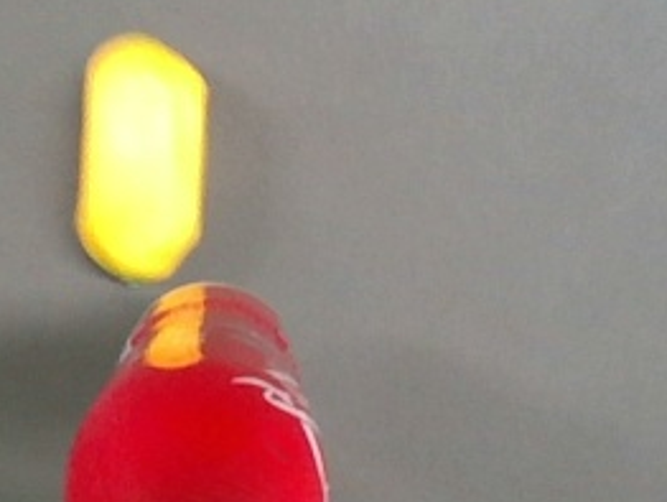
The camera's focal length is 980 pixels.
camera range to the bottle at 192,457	15.6 centimetres
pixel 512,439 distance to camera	39.2 centimetres
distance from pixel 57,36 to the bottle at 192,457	23.2 centimetres
